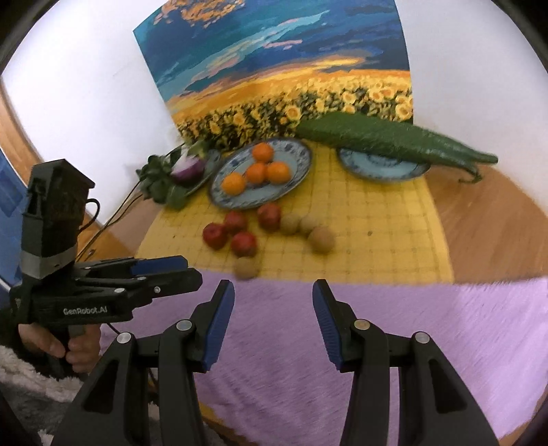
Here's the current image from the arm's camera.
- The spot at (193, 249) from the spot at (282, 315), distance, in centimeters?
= 16.6
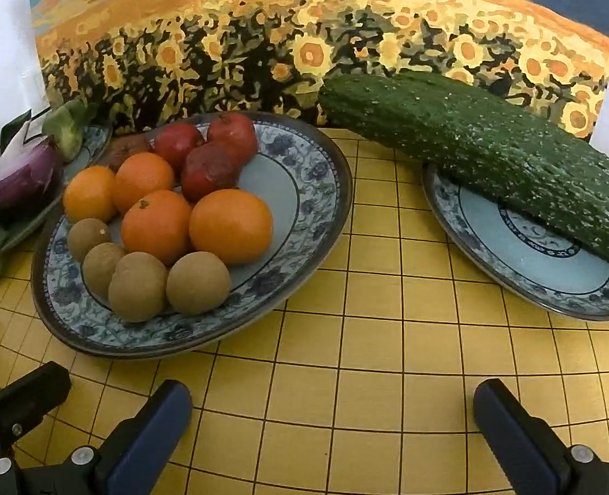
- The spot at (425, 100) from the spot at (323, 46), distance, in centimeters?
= 9.6
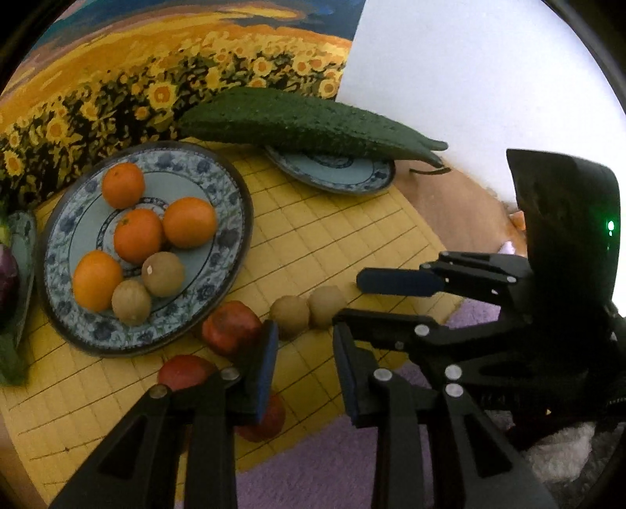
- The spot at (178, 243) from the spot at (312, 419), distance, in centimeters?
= 13.3
